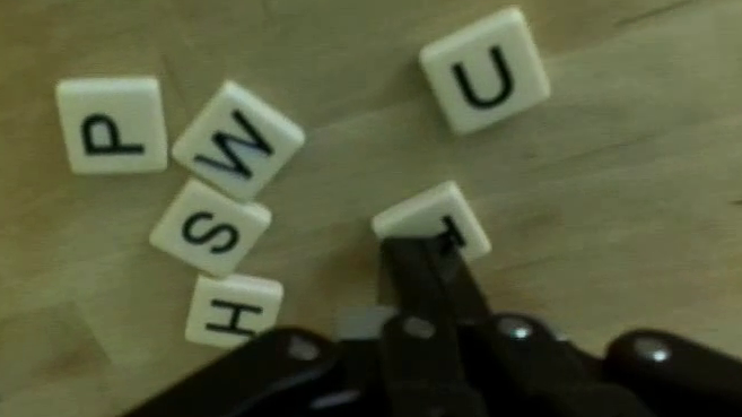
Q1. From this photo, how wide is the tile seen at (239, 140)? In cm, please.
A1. 1.9 cm

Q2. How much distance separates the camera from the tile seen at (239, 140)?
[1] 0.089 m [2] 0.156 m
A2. 2

